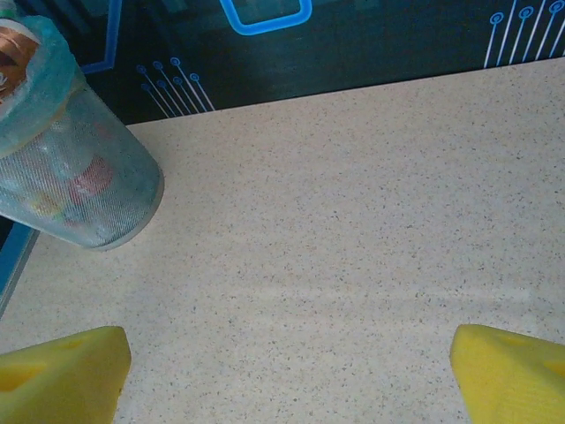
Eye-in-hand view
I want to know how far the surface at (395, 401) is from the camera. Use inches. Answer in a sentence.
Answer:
In camera coordinates, the surface at (395, 401) has a depth of 15.3 inches.
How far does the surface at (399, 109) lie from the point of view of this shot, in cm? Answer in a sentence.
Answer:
From where the picture was taken, the surface at (399, 109) is about 57.9 centimeters away.
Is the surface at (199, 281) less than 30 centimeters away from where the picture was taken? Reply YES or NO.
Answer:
NO
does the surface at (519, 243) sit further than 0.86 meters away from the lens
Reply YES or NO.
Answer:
NO
